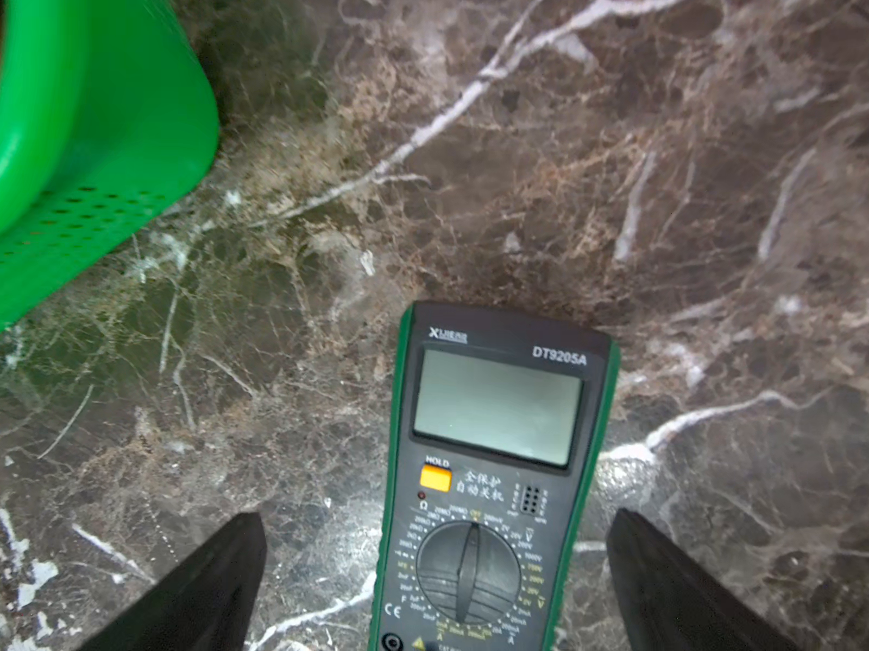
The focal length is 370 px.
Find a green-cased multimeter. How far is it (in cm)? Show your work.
Location: (494, 446)
Endpoints: (388, 475), (586, 493)
Size in pixels = sqrt((586 - 388)^2 + (493 - 475)^2) = 199 px
Real size: about 8.1 cm
Depth = focal length * real size / size in pixels = 370 * 8.1 / 199 = 15.1 cm
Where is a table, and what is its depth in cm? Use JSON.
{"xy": [709, 226], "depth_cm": 14.8}
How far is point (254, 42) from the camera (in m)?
0.17
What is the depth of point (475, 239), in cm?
16.5
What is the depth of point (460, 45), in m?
0.16
